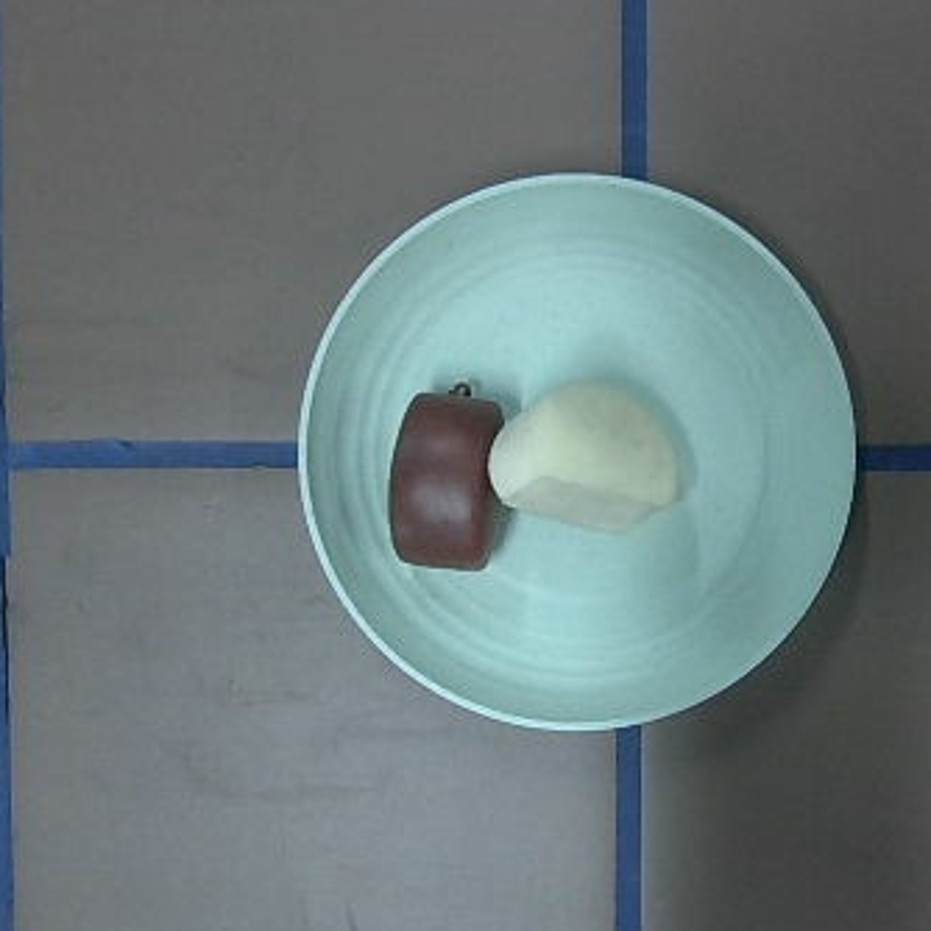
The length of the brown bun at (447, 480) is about 63 millimeters.
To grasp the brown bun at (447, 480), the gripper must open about 34 millimeters.
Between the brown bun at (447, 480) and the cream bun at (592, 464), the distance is 53 millimeters.
